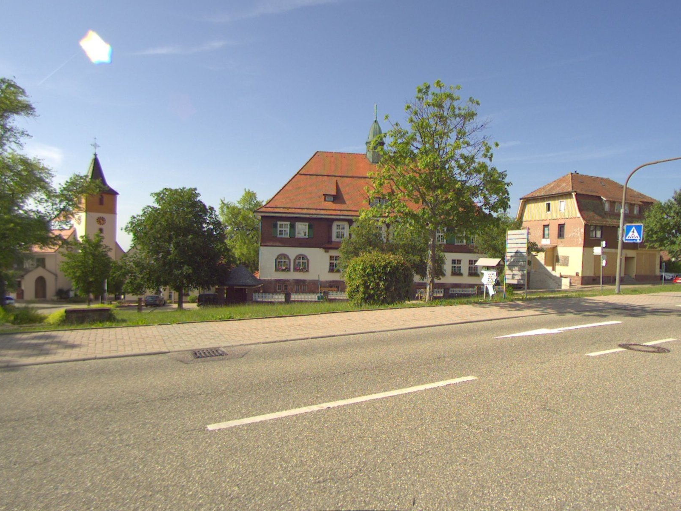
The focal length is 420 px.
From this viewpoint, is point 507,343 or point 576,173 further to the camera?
point 576,173

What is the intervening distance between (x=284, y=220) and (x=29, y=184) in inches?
956

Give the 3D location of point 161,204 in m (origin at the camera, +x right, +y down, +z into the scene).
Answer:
(-15.51, -4.23, 37.34)

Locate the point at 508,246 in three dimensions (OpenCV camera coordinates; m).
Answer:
(6.72, -0.34, 16.38)

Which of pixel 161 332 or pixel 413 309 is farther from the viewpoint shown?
pixel 413 309

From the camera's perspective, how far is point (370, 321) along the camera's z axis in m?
9.54

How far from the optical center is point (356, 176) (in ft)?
172

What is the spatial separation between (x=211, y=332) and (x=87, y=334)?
2.10 metres

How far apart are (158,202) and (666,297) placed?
1535 inches

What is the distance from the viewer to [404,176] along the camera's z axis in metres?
13.1

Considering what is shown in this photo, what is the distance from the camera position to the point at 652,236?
27.1 m

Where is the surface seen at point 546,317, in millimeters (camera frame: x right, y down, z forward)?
(5396, 1563, 10718)

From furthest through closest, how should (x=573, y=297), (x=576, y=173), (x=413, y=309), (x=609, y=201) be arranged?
(x=576, y=173) > (x=609, y=201) > (x=573, y=297) > (x=413, y=309)

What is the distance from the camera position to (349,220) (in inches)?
1924

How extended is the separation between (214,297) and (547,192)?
43.2 meters

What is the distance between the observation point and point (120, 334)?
7.72 metres

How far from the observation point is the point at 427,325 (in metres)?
9.28

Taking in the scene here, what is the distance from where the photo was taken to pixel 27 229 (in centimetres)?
2636

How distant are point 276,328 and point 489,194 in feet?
26.1

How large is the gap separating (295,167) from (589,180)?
1510 inches

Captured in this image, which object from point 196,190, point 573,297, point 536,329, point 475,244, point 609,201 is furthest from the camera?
point 609,201

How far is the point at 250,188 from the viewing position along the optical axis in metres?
68.0
